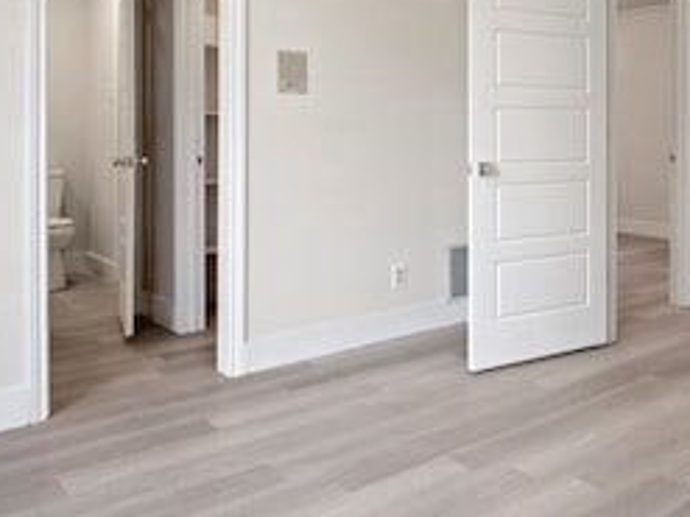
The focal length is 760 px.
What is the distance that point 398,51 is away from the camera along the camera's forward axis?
4075 mm

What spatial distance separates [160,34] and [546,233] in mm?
2593

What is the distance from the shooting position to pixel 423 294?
4.38 m

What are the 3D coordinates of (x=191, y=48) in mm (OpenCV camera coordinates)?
(-819, -1183, 4322)

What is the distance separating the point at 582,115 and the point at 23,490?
2.75 meters

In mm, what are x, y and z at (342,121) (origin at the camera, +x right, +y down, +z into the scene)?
(6, -723, 3955)

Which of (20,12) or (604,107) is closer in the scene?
(20,12)

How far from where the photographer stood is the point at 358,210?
4.08 meters

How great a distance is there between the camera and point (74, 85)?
6433 millimetres

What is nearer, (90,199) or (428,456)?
(428,456)

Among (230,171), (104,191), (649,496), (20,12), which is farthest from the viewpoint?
(104,191)

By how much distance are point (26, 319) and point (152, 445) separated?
72 centimetres

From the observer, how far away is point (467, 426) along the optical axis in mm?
3033

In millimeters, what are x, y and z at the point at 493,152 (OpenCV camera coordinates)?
(708, -504, 3491)

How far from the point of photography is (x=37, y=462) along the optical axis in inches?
119

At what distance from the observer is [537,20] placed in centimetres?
348

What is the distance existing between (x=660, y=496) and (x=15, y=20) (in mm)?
2869

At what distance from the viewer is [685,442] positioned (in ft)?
8.96

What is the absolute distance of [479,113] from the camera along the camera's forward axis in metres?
3.44

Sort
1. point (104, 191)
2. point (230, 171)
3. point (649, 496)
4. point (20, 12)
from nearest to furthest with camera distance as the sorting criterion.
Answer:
point (649, 496), point (20, 12), point (230, 171), point (104, 191)

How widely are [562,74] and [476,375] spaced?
4.98 ft

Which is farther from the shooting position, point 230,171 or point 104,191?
point 104,191

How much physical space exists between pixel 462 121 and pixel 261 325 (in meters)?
1.62
